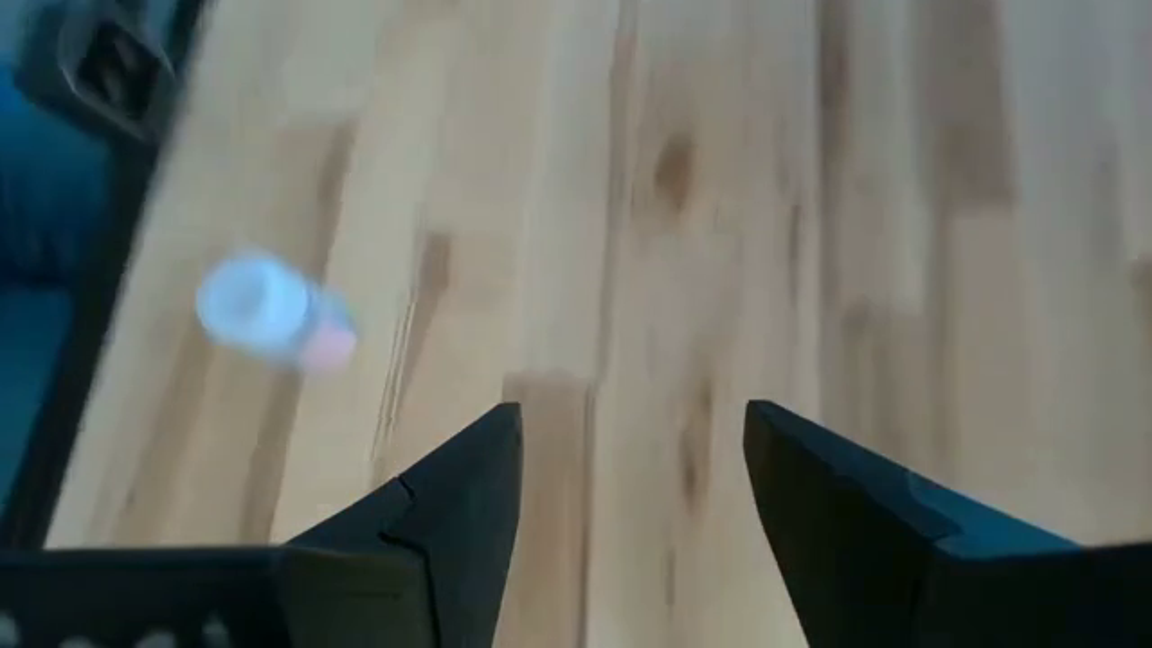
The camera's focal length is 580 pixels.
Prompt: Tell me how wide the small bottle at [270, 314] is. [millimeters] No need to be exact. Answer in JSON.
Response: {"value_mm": 35}

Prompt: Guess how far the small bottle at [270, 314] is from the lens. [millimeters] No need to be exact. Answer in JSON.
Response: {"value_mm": 200}

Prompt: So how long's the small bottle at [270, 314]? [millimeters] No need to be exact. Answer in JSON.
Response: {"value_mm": 62}

